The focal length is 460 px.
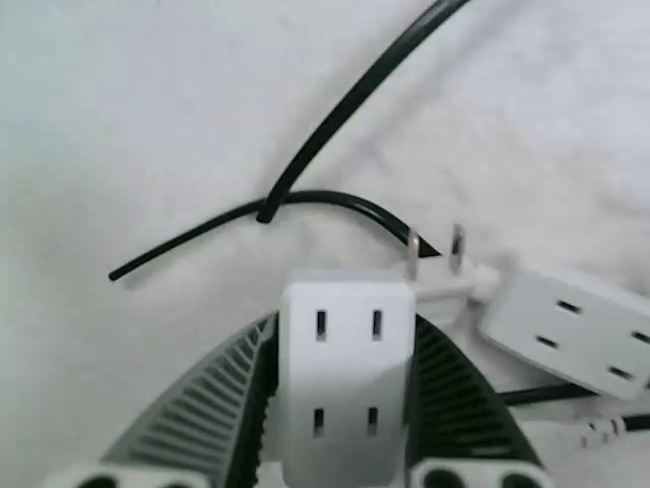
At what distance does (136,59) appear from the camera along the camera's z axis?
0.377 ft

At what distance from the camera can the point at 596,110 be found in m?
0.111

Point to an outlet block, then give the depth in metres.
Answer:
(344, 397), 0.101 metres

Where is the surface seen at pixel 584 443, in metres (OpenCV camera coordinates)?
(0.083, 0.063, 0.142)

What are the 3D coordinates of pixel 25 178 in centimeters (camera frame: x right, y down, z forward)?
(-8.0, -1.6, 12.8)

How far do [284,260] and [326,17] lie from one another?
0.062 meters

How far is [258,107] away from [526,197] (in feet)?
0.236

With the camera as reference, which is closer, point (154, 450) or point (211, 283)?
point (154, 450)

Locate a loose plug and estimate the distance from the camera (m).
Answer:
[461, 290], 0.114 m

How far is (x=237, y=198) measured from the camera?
0.409 ft

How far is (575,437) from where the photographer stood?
0.463 ft

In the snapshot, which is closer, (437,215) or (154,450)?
(154,450)

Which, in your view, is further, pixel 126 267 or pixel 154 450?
pixel 126 267

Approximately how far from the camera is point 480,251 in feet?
0.408

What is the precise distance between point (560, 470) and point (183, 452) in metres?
0.124

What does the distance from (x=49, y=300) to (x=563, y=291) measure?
0.468 ft

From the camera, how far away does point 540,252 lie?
12.3 cm

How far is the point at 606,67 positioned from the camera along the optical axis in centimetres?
10.7

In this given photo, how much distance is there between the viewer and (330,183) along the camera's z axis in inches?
4.77
